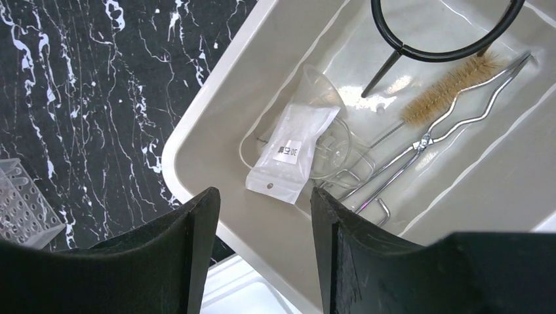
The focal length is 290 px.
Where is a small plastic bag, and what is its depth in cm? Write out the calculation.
Pixel: (289, 150)
Endpoints: (269, 195), (314, 105)
Size in the image = √((314 - 269)² + (195 - 105)²) = 101 px
Physical size ≈ 9.2 cm
Depth = focal length × physical size / size in the image = 290 × 9.2 / 101 = 26.4 cm
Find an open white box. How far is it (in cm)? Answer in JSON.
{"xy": [217, 111], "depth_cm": 20.9}
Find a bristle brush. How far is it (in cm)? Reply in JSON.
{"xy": [453, 88], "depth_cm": 26.7}
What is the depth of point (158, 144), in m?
0.374
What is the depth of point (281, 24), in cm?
19.4
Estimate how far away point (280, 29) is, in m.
0.197
